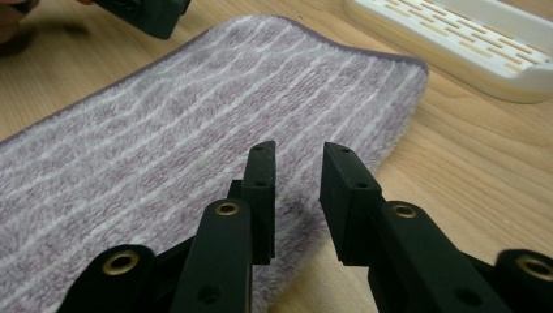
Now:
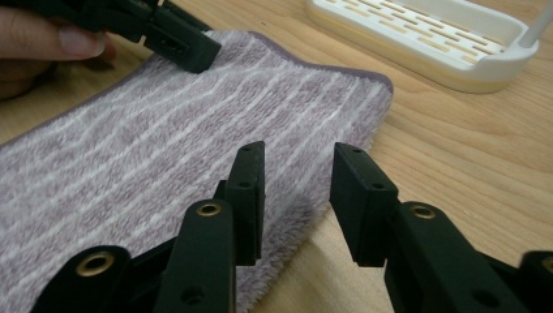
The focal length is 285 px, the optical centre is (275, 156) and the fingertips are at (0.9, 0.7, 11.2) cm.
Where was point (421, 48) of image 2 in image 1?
[463, 53]
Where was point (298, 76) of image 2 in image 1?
[338, 61]
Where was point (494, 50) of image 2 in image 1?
[539, 59]
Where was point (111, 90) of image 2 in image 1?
[157, 64]
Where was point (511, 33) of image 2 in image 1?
out of view
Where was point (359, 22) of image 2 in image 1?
[399, 22]
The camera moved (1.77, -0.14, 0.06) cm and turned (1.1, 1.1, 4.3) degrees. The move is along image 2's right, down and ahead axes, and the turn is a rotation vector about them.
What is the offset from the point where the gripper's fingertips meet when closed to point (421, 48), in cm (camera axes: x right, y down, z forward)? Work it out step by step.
In image 1: (463, 53)
Lens distortion: small
Without the rotation = (463, 53) rotated by (-1.1, -1.1, -4.3) degrees = (446, 47)
Shift in x = 446 - 421 = 25 px
Pixels from centre = 446 - 275 = 171 px
Depth = (focal length * move right - pixels from centre * move ahead) / shift = (285 * 1.77 - 171 * 0.06) / 25 = (504.45 - 10.26) / 25 = 494.19 / 25 = 19.8 cm
Right of the camera ~ 10.3 cm
Down from the camera ~ -7.5 cm
From the fingertips = (right, down, depth) - fingertips = (10.3, -7.5, 19.8) - (0.9, 0.7, 11.2) = (9.4, -8.2, 8.6) cm
Between the fingers? no
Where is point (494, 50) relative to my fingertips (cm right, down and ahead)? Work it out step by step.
In image 1: (539, 59)
Lens distortion: small
Without the rotation = (539, 59) rotated by (-1.1, -1.1, -4.3) degrees = (520, 48)
Shift in x = 520 - 494 = 26 px
Pixels from centre = 520 - 275 = 245 px
Depth = (focal length * move right - pixels from centre * move ahead) / shift = (285 * 1.77 - 245 * 0.06) / 26 = (504.45 - 14.7) / 26 = 489.75 / 26 = 18.8 cm
Right of the camera ~ 14.6 cm
Down from the camera ~ -7.1 cm
From the fingertips = (right, down, depth) - fingertips = (14.6, -7.1, 18.8) - (0.9, 0.7, 11.2) = (13.7, -7.8, 7.6) cm
Between the fingers? no
